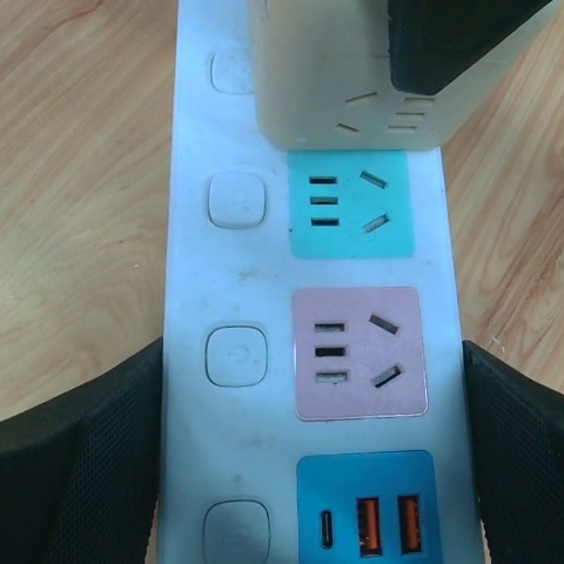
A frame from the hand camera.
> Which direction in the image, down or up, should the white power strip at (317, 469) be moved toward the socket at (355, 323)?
up
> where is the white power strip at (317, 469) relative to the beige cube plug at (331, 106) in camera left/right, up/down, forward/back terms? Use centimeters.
left: 0.3 centimetres, then down: 8.6 centimetres, then back: 0.0 centimetres
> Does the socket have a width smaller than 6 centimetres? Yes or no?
yes
